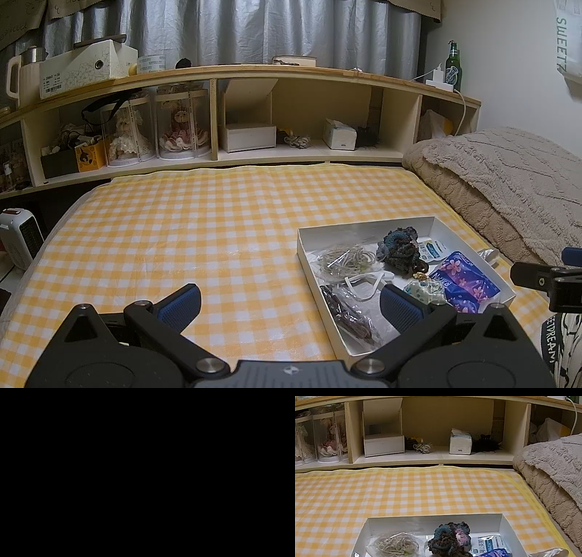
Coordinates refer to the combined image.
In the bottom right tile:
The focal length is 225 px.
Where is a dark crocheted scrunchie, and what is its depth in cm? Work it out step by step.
Pixel: (449, 543)
Endpoints: (428, 547), (470, 544)
Apparent size = √((470 − 428)² + (547 − 544)²) = 42 px
Physical size ≈ 8.4 cm
Distance = focal length × physical size / apparent size = 225 × 8.4 / 42 = 45.0 cm
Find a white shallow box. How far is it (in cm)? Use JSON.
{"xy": [511, 531], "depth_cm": 45.8}
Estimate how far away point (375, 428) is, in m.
0.94
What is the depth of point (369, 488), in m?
0.68
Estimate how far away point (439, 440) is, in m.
1.04
